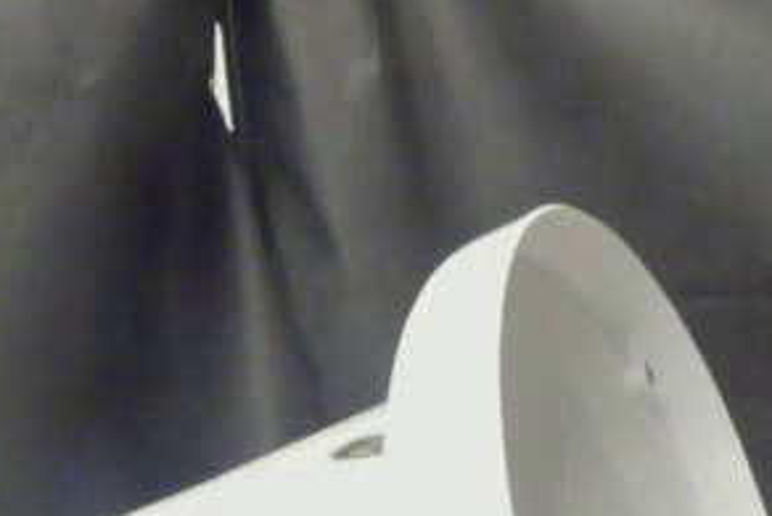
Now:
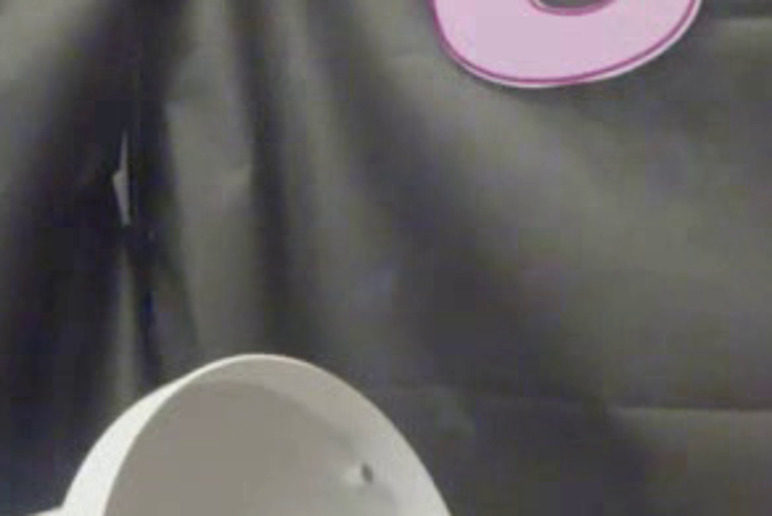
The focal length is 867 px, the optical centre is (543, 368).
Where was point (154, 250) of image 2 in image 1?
[267, 152]
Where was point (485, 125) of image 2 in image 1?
[648, 0]
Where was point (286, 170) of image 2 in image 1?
[417, 61]
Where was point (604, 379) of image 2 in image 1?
out of view
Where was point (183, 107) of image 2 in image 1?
out of view
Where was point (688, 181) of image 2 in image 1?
out of view
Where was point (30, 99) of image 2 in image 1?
out of view
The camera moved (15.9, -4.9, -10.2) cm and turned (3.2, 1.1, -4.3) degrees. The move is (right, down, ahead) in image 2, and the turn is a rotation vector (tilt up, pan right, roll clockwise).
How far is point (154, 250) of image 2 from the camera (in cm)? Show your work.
Match in image 1: (267, 152)
Lens distortion: too large to triangulate
Depth ≈ 78.8 cm
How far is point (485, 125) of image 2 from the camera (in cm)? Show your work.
Match in image 1: (648, 0)
Lens distortion: too large to triangulate
Depth ≈ 80.9 cm
